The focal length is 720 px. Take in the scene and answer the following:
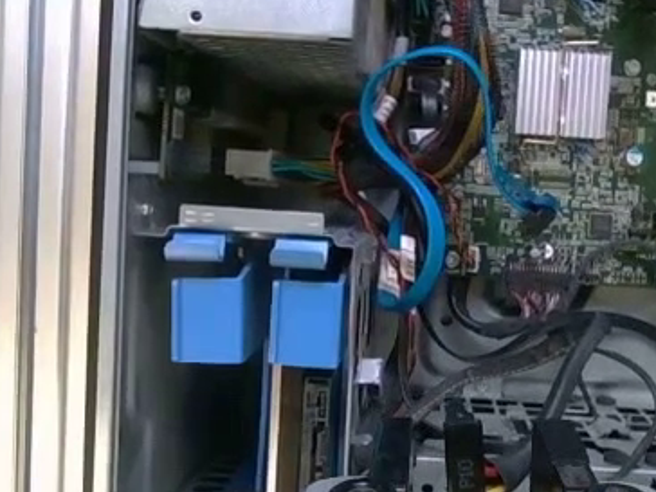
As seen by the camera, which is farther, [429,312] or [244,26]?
[429,312]

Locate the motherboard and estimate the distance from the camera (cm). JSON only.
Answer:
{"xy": [635, 200], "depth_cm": 33.2}

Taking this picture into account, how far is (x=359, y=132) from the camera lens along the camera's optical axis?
10.61 inches

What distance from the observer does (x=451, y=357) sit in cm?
36.0

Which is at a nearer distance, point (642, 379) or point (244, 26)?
point (244, 26)

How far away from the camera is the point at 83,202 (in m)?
0.392

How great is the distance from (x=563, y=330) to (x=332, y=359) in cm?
16.0

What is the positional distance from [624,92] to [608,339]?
0.407 ft

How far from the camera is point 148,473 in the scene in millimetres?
263

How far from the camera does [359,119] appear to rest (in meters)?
0.260

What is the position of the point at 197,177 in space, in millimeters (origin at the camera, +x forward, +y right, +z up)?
(254, -45, 24)

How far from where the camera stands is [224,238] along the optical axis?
0.732 ft

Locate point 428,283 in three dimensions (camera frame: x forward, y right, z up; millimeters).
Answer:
(252, 36, -13)

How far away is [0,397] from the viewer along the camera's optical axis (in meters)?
0.407

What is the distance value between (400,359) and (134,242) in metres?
0.128

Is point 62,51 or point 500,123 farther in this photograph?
point 62,51

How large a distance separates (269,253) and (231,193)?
0.048m

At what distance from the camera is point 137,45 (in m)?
0.218
